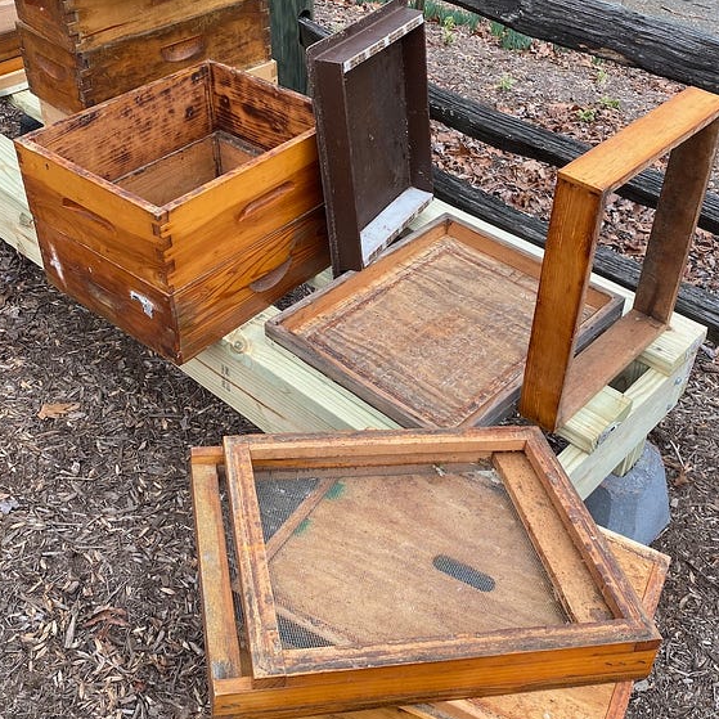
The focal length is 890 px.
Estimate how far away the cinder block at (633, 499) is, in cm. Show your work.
Endpoints: (595, 522), (662, 461)
Physical size ~ 29.1 cm
Size in pixels = sqrt((662 - 595)**2 + (522 - 461)**2) = 91 px
Depth = focal length * physical size / size in pixels = 890 * 29.1 / 91 = 284.6 cm
